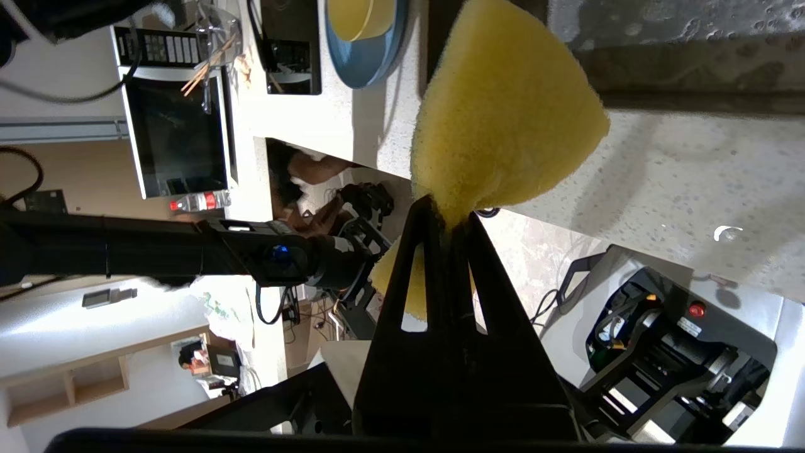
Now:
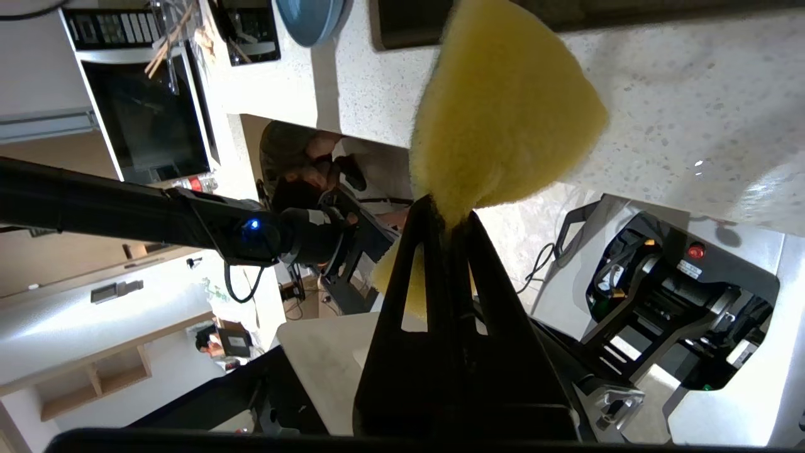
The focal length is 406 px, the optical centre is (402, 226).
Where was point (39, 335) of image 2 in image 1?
[25, 335]
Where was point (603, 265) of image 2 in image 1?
[604, 315]
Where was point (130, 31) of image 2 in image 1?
[172, 51]
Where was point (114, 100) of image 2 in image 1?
[147, 114]
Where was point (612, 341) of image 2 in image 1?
[611, 392]
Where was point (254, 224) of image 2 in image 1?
[282, 248]
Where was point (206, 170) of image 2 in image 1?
[223, 187]
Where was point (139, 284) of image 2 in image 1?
[133, 292]
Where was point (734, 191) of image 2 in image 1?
[750, 259]
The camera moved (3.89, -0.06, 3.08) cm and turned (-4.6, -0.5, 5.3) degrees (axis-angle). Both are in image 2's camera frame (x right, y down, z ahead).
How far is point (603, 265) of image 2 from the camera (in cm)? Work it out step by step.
Same point in image 1: (604, 315)
Lens distortion: small
Without the rotation = (604, 315) rotated by (4.6, 0.5, -5.3) degrees = (612, 263)
Parallax in x = 612 - 603 = 9 px, too small to triangulate
Depth ≈ 97.4 cm
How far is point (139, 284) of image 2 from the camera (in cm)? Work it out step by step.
Same point in image 1: (133, 292)
Lens distortion: small
Without the rotation = (133, 292) rotated by (4.6, 0.5, -5.3) degrees = (147, 283)
Parallax in x = 147 - 139 = 8 px, too small to triangulate
Depth ≈ 312.0 cm
